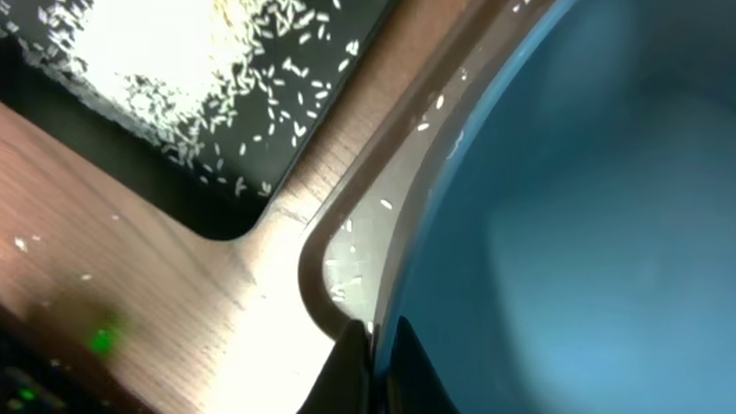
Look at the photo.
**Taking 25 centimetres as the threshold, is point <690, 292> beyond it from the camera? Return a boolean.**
false

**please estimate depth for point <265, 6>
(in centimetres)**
24.3 centimetres

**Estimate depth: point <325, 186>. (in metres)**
0.262 metres

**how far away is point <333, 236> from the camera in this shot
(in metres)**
0.267 metres

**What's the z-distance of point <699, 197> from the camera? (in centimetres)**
11.9 centimetres

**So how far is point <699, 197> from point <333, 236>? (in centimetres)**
18.4 centimetres

